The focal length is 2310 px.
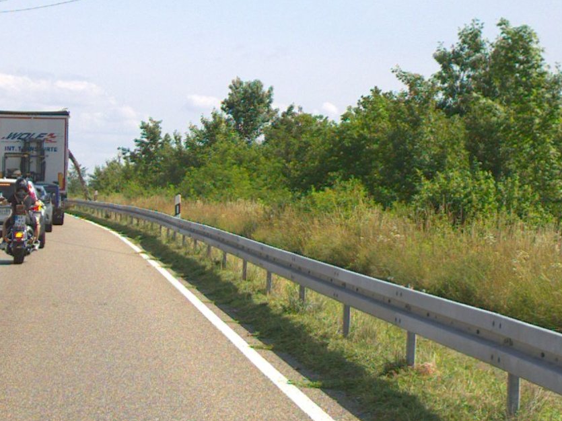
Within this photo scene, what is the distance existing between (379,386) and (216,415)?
2.16 m

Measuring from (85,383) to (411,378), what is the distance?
7.99 feet

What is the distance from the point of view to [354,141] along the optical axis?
69.1 m

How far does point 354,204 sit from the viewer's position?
56.4 meters

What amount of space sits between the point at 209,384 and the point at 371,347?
293cm

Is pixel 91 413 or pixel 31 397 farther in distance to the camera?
pixel 31 397

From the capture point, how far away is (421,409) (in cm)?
1481

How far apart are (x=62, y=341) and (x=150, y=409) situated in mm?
6319

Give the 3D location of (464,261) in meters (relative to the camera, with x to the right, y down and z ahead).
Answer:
(2.62, 0.72, 33.30)

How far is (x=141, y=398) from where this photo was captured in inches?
630

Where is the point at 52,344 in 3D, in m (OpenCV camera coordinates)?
(-2.08, 1.22, 20.95)

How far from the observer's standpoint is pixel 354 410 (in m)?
15.4

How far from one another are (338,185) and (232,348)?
1920 inches

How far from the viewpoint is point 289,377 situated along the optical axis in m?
18.0

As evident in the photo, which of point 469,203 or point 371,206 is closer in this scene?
point 469,203

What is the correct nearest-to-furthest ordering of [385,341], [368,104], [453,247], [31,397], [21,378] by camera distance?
[31,397], [21,378], [385,341], [453,247], [368,104]

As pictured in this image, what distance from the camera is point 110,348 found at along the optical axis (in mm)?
20411

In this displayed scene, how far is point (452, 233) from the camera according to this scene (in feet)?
136

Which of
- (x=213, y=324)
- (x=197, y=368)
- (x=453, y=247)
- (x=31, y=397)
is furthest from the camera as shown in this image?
(x=453, y=247)

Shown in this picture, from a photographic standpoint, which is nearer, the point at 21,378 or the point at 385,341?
the point at 21,378

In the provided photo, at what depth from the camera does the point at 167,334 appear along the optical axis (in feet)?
73.9

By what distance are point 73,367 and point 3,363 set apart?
59 cm

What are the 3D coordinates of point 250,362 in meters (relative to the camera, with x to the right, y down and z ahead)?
(-0.26, 1.26, 19.17)
